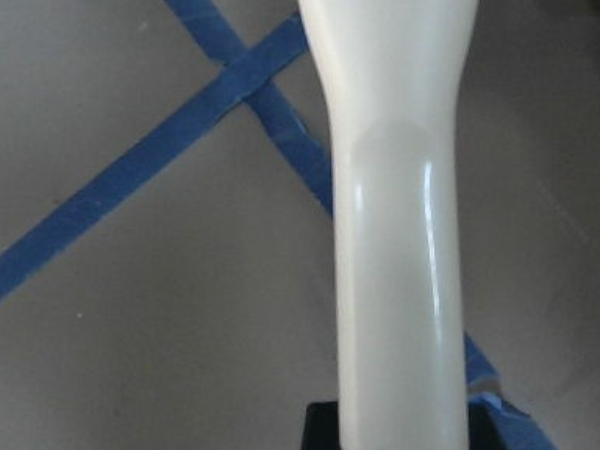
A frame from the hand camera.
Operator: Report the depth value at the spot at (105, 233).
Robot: Close to 20.0 cm.
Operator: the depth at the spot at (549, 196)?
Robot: The camera is 18.5 cm from the spot at (549, 196).
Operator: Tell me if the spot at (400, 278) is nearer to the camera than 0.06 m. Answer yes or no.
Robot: no
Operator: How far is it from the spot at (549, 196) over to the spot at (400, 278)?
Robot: Roughly 7.5 cm.
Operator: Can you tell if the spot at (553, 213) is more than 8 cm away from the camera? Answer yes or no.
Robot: yes
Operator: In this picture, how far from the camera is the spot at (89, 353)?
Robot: Around 20.4 cm.
